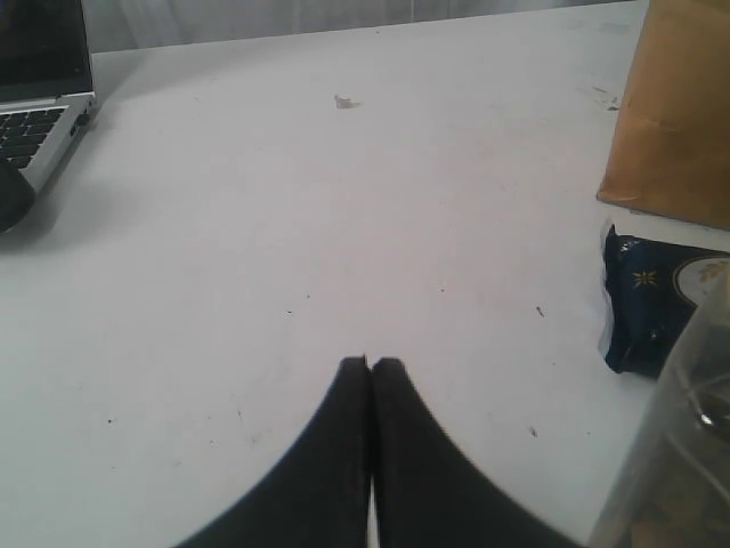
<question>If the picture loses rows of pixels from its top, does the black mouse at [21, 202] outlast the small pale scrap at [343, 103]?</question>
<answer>yes</answer>
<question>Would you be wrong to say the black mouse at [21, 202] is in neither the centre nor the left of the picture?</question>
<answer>yes</answer>
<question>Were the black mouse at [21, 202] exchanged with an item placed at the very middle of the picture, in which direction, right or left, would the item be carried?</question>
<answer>left</answer>
